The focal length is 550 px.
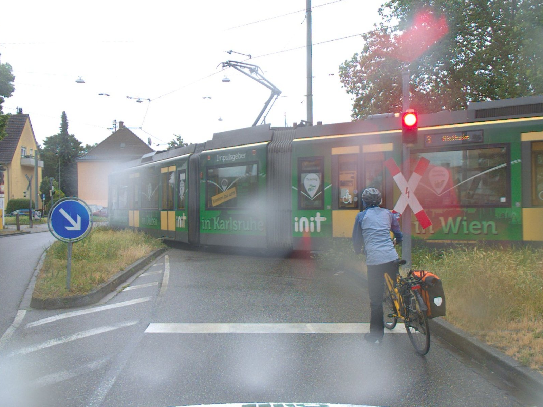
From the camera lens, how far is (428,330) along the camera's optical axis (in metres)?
5.36

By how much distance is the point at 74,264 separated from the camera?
11.0m

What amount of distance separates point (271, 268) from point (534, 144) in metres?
6.89

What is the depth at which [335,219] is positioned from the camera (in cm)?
1343

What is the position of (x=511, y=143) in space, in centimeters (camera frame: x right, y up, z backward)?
(495, 118, -1144)

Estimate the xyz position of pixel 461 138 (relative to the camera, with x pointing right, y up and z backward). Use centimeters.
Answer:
(409, 133, -1195)

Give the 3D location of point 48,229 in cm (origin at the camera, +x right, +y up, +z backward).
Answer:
(-347, -39, -843)

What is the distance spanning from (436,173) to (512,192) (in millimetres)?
1589

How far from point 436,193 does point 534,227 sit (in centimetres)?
205

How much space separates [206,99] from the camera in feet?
78.4

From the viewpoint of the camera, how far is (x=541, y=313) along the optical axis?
643 cm

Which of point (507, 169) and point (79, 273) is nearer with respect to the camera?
point (79, 273)

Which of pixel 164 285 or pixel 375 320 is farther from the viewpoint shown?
pixel 164 285

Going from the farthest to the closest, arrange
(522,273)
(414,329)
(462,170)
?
(462,170), (522,273), (414,329)

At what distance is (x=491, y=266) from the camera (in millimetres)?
7895

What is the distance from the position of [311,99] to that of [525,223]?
53.6ft

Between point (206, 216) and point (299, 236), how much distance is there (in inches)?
145

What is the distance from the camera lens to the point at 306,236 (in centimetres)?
1384

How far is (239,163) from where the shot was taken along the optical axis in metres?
15.3

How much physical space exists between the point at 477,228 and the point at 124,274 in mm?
7340

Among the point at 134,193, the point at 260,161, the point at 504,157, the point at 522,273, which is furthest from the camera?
the point at 260,161

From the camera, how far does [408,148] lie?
12545 millimetres
